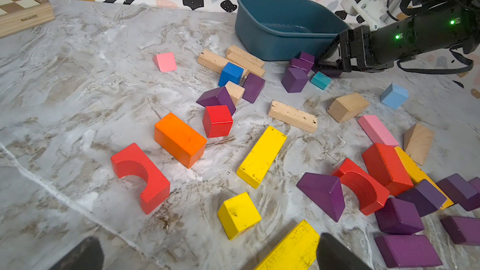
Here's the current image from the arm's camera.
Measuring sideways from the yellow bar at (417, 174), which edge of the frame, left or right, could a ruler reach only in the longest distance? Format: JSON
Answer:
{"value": "left"}
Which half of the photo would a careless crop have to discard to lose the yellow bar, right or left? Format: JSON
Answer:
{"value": "right"}
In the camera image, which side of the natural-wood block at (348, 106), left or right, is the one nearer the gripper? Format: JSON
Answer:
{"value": "left"}
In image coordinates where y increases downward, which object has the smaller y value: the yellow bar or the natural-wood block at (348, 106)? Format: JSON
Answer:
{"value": "the natural-wood block"}
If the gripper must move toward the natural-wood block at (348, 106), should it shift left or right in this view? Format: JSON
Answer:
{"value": "right"}
